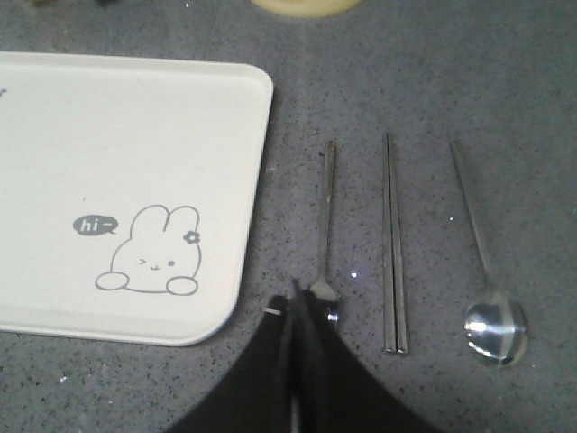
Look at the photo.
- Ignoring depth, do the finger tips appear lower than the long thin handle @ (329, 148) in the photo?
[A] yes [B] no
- A
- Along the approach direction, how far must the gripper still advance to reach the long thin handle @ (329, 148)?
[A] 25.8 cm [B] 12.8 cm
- A
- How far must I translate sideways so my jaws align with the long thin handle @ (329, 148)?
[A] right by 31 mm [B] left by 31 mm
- A
